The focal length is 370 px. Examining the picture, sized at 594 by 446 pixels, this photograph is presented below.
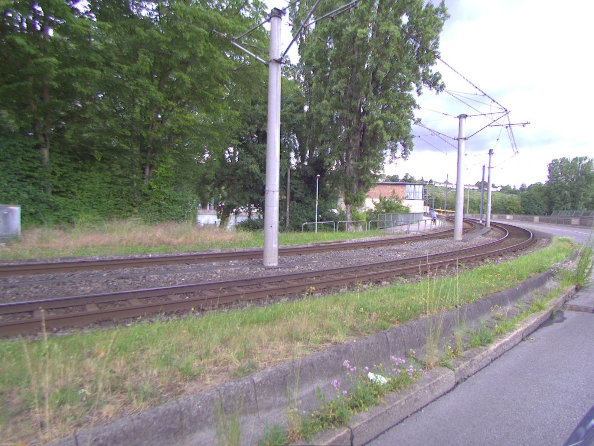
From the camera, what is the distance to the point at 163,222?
56.9 ft

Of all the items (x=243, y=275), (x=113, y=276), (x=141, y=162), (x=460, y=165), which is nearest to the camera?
(x=113, y=276)

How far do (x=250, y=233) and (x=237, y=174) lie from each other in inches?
340

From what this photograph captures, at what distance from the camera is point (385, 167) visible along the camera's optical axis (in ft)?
81.9

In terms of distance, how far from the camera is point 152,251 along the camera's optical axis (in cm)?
1221

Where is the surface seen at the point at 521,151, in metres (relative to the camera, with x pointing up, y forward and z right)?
(6.02, 31.30, 19.61)

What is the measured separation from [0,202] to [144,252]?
628 cm

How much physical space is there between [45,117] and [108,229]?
4.90 m

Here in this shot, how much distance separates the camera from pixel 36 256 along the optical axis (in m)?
10.7

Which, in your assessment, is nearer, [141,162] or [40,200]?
[40,200]

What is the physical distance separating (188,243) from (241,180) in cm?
1146

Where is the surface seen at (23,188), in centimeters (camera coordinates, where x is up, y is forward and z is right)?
(122, 1420, -1018)

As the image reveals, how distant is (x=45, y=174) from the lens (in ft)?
47.9

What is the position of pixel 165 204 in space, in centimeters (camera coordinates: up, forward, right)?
(84, 1758, -614)

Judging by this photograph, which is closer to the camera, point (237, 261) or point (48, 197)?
point (237, 261)

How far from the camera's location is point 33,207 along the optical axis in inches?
572

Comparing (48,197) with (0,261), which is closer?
(0,261)

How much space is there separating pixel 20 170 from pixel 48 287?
31.6ft

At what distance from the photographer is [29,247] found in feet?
38.0

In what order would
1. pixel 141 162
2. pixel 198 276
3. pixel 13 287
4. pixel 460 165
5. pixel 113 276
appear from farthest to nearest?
pixel 460 165 > pixel 141 162 > pixel 198 276 > pixel 113 276 > pixel 13 287

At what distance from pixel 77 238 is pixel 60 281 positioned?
5.92 m

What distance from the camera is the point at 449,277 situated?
24.4 feet

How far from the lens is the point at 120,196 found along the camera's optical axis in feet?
60.0
